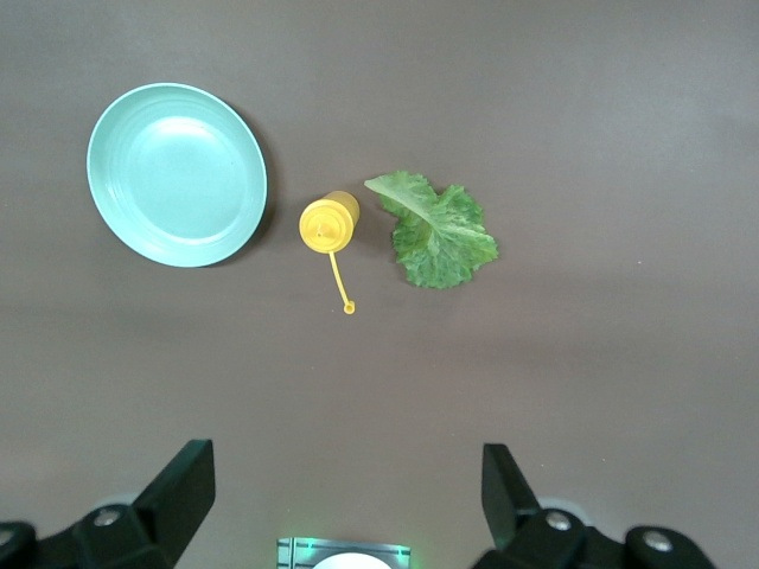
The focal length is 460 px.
Q: Suppose someone exchanges the positions of the yellow bottle at pixel (x=327, y=219) and the lettuce leaf; where would the yellow bottle at pixel (x=327, y=219) sit relative to the lettuce leaf in the photo, left or right?
A: Right
Q: If the robot exchanged the positions of the lettuce leaf and the yellow bottle at pixel (x=327, y=219), would the yellow bottle at pixel (x=327, y=219) appear on the right or left of the lettuce leaf?
A: Right
